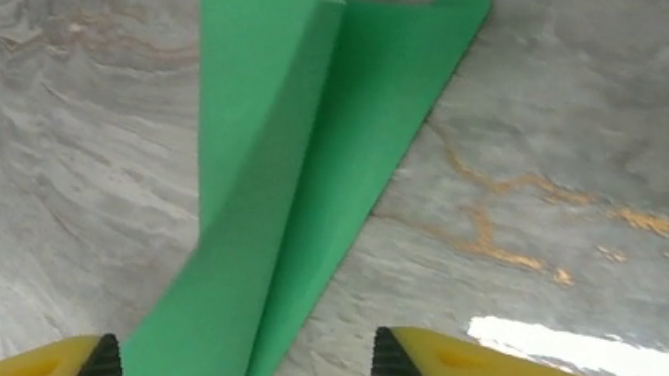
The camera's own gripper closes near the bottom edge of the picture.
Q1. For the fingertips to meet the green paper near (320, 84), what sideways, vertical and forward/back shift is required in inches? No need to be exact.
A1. right 1 inch, then up 0 inches, then forward 3 inches

